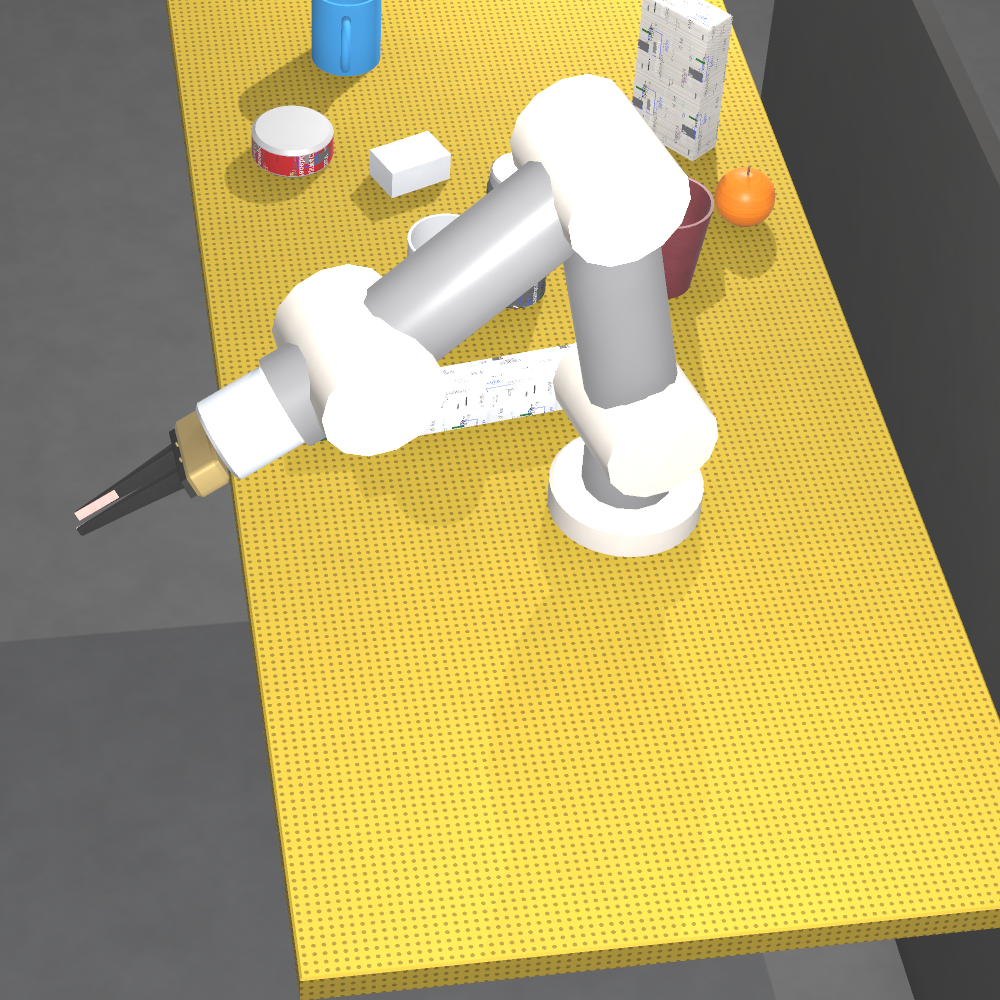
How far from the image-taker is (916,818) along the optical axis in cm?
228.3

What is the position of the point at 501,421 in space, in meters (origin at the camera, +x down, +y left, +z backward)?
(-0.074, -0.001, -2.605)

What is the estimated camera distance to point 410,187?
111.97 inches

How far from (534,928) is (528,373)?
0.62 meters

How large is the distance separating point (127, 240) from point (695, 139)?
4.048 feet

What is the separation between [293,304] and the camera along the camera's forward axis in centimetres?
224.8

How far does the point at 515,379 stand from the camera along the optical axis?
2588mm

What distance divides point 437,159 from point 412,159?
2.6 centimetres

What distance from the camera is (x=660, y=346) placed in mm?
2352

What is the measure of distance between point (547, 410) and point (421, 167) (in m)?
0.36

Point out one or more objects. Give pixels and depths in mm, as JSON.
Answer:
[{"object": "mug", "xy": [346, 35], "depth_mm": 2917}, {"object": "block", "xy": [410, 164], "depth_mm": 2830}]

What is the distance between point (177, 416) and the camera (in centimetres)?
363.0

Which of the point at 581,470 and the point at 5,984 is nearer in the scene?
the point at 581,470

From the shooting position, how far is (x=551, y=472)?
2511 millimetres

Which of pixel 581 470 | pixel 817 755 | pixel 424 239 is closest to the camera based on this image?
pixel 817 755

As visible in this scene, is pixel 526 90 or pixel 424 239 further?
pixel 526 90

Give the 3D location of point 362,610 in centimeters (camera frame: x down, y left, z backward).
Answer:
(9.7, 12.1, -242.0)

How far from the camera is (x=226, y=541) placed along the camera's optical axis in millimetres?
3469
